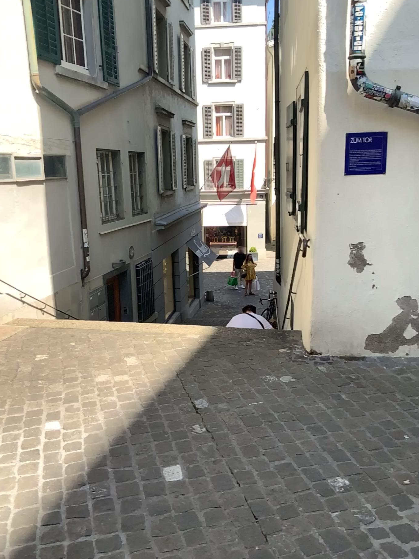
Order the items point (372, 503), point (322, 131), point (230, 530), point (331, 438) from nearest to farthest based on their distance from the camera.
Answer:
point (230, 530), point (372, 503), point (331, 438), point (322, 131)

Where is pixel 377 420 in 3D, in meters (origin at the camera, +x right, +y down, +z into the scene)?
(0.95, 0.79, 2.74)

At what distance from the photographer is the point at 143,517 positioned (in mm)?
1994

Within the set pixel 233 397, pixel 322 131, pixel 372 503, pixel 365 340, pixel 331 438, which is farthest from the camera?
pixel 365 340

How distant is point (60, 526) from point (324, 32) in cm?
323

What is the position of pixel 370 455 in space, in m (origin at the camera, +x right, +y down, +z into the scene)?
(0.80, 0.87, 2.42)

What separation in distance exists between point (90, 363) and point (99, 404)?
780mm

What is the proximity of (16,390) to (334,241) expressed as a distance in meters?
2.38

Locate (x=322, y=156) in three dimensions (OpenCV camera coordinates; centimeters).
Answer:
(78, -85, 338)

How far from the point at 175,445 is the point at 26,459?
28.5 inches

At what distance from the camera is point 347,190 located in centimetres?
343

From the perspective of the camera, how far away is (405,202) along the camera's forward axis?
3.41 meters

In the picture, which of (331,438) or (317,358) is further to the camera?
(317,358)

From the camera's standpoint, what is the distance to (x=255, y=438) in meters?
2.55

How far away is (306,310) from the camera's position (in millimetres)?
3688

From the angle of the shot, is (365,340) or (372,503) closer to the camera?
(372,503)

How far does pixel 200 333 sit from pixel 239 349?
56cm

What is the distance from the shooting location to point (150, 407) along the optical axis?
2.90 metres

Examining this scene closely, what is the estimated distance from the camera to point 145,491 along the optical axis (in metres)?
2.14

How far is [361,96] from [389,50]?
33cm

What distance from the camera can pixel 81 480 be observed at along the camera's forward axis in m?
2.22

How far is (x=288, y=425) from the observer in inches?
106
